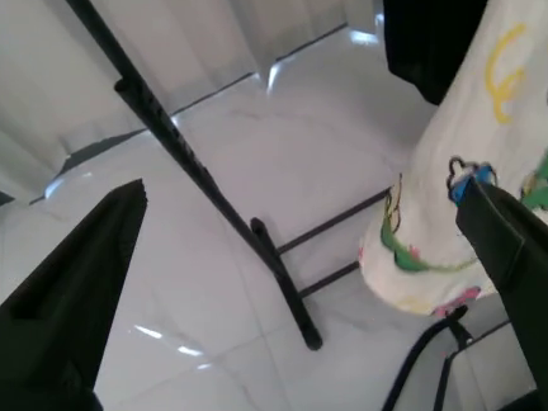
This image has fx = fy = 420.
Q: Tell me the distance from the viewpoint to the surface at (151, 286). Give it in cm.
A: Approximately 125.0 cm.
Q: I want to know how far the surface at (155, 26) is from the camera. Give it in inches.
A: About 51.4 in from the camera.
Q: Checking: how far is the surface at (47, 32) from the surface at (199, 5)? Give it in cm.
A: Approximately 46.0 cm.
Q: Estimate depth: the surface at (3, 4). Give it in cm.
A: That's 107.4 cm.
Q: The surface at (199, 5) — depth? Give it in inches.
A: Its depth is about 51.5 in.
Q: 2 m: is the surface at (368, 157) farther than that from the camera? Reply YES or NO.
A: NO.
